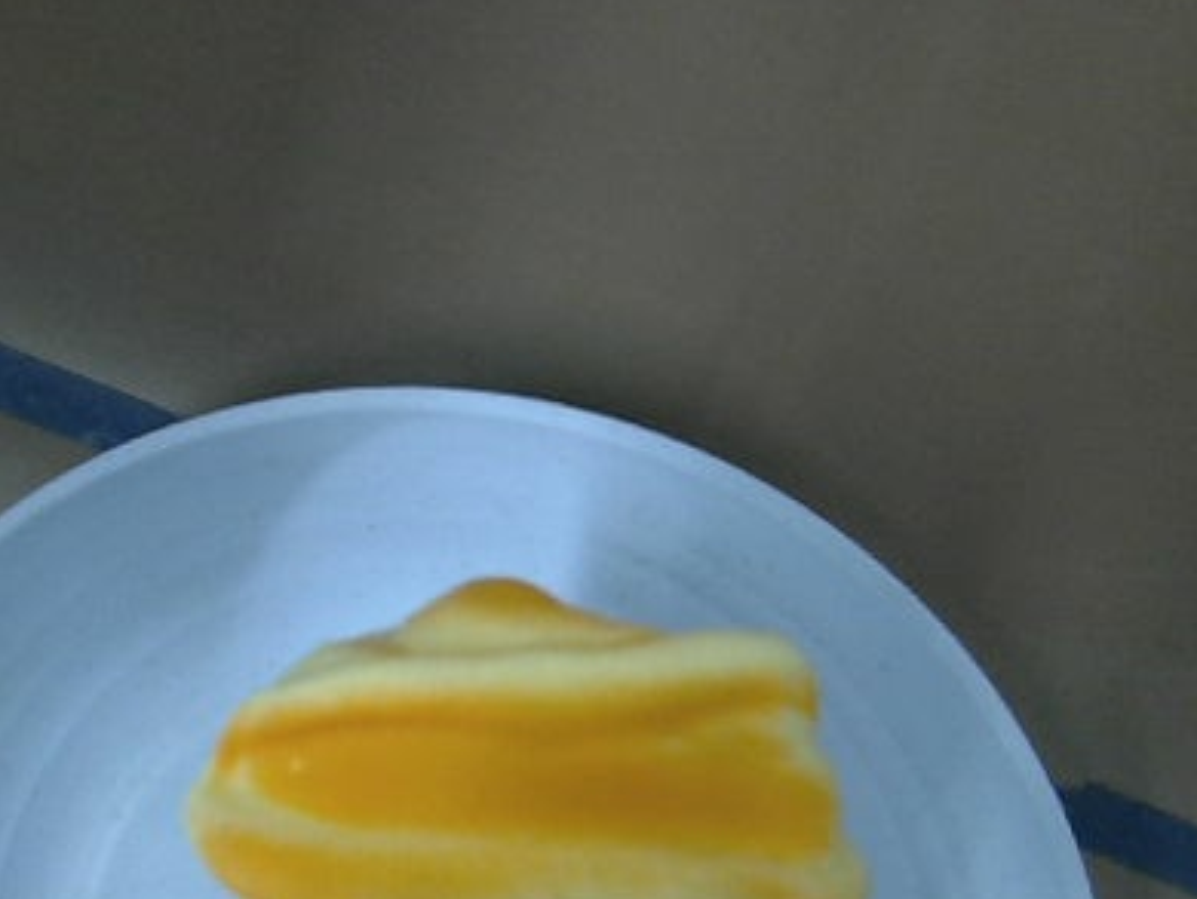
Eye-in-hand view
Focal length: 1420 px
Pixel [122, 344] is 0.0 cm above the tabletop.
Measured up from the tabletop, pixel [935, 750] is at 1.9 cm.
